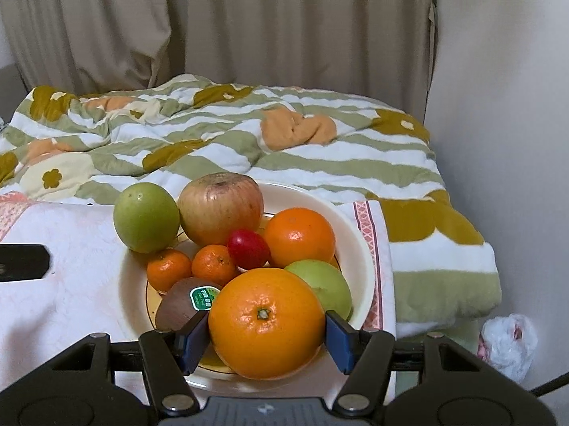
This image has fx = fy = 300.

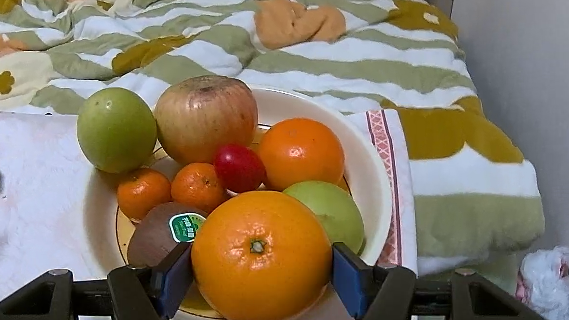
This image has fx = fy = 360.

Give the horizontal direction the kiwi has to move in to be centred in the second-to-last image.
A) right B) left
A
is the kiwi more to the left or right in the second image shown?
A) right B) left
B
